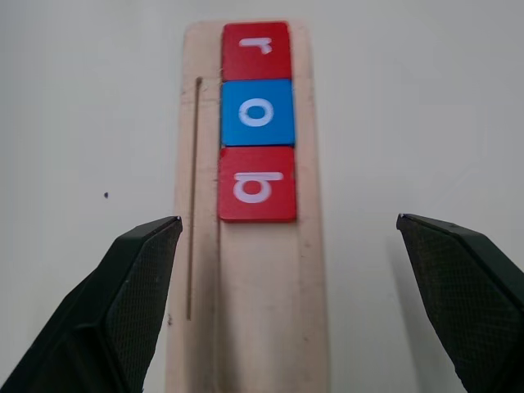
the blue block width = 3 centimetres
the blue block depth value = 16 centimetres
